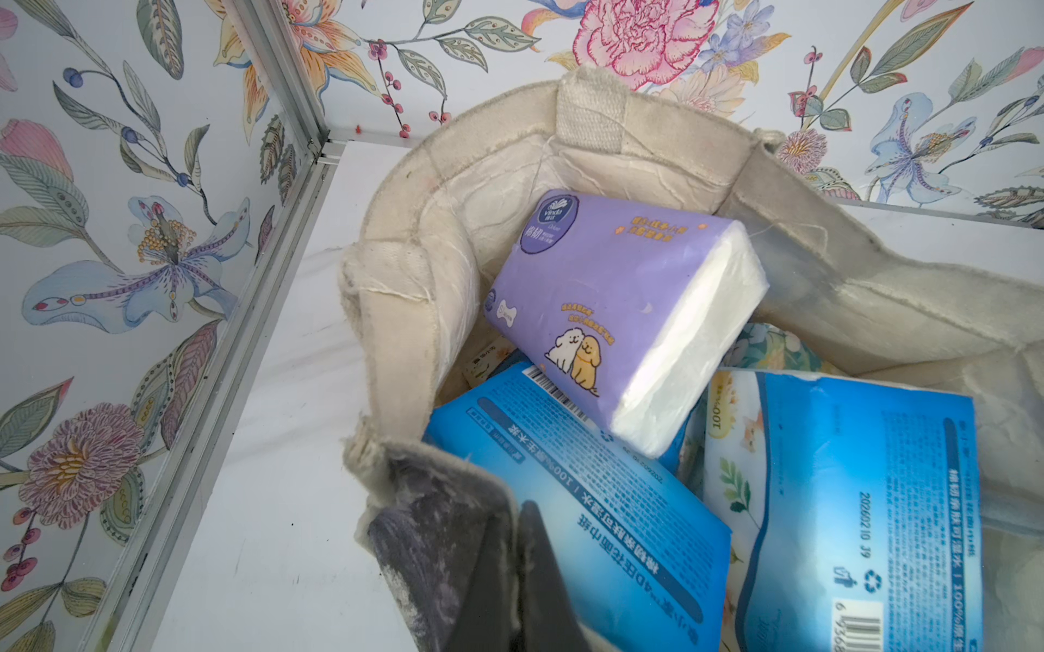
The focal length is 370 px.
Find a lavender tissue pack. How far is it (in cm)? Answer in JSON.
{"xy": [610, 293], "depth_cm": 17.3}
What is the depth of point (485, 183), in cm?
21.3
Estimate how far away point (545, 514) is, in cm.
15.2
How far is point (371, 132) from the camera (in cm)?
56.0
